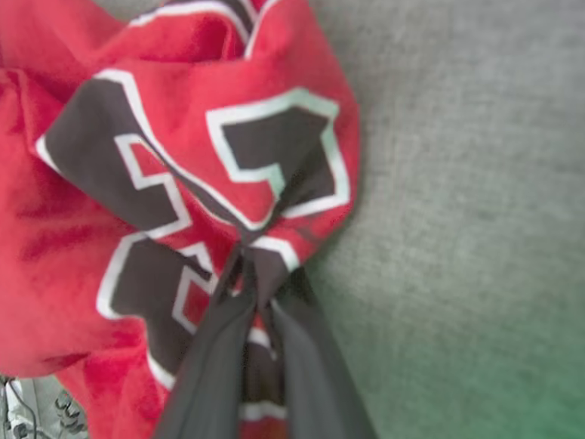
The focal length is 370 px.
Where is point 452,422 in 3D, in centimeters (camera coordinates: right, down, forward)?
(3.4, 4.4, 8.1)

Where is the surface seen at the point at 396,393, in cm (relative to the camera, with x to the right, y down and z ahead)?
(2.4, 4.0, 8.6)

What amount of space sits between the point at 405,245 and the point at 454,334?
0.068 feet

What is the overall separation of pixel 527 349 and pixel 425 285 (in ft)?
0.07

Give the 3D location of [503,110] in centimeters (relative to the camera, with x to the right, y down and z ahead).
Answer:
(3.8, -1.9, 6.9)

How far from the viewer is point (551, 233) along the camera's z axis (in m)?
0.07

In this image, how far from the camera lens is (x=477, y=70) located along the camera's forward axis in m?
0.07

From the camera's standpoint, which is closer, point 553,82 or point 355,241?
point 553,82

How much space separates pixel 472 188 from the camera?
0.244 feet

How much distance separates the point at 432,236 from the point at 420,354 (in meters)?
0.03

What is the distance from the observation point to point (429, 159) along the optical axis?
0.08 metres

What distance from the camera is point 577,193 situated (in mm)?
65

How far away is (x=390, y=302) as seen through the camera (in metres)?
0.09

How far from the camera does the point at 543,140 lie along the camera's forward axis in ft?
0.22

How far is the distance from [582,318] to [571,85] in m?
0.04

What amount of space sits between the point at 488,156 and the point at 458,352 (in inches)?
1.58

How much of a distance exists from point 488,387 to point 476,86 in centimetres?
5.9

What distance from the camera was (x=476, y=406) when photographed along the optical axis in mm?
79

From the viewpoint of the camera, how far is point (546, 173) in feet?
0.22
